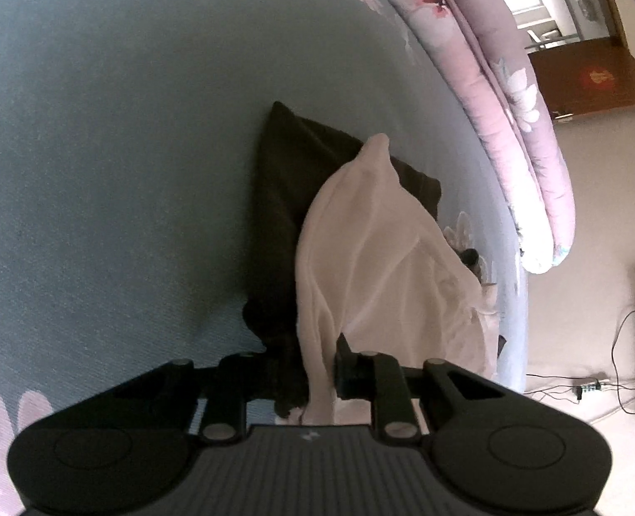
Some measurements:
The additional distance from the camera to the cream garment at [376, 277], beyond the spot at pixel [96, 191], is 6.8 cm.
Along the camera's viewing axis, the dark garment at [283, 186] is 16.1 cm out.
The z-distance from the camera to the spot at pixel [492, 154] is 61.1 cm.
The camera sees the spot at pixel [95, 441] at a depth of 4.5 cm.
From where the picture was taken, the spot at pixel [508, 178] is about 64.9 cm away.
